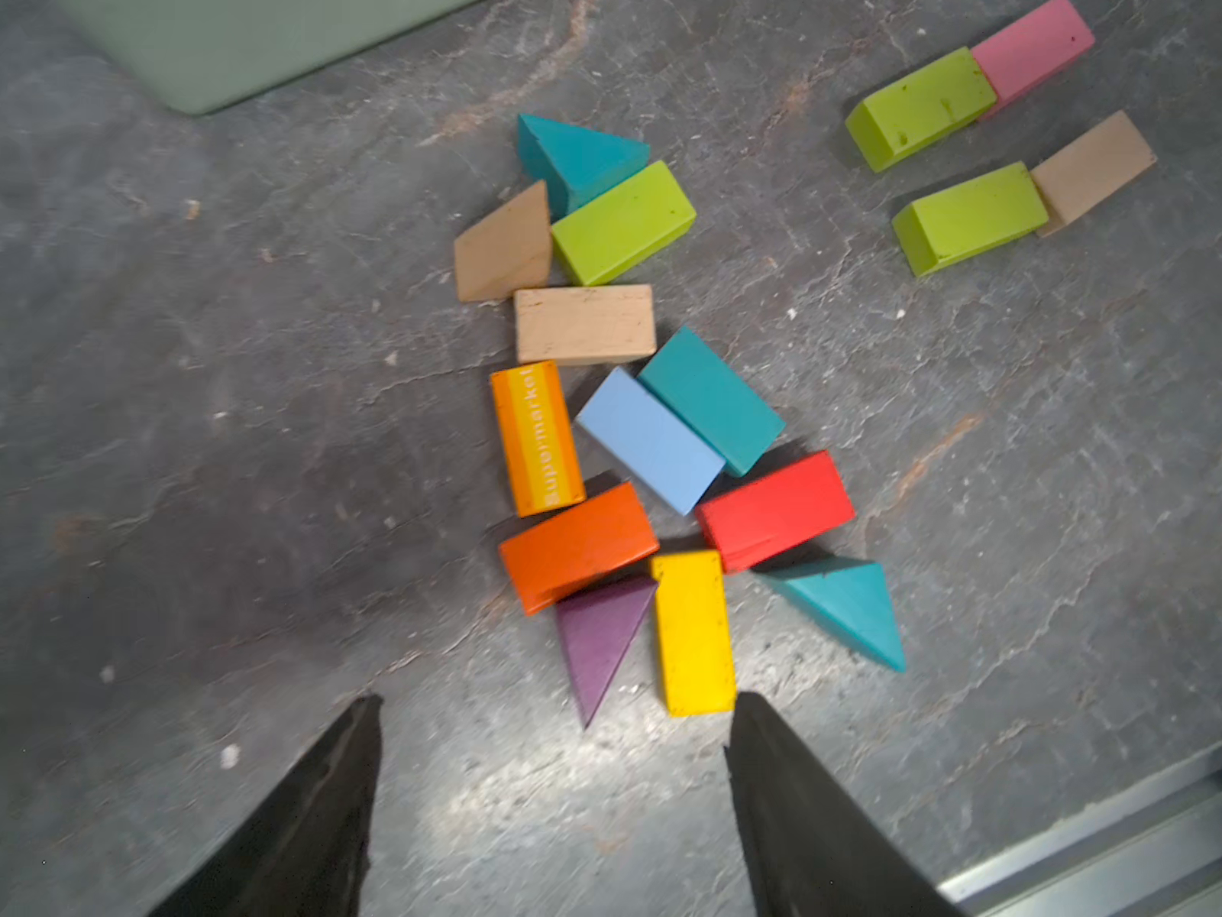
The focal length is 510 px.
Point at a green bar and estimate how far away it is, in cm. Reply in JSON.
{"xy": [939, 97], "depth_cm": 23.9}
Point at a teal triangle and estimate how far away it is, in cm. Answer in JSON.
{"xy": [838, 590], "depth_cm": 19.8}
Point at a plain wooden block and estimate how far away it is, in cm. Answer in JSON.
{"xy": [578, 326], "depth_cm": 21.9}
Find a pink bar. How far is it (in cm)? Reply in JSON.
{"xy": [1046, 40], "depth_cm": 24.5}
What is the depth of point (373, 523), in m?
0.22
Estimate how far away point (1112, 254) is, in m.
0.25
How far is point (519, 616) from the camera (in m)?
0.22
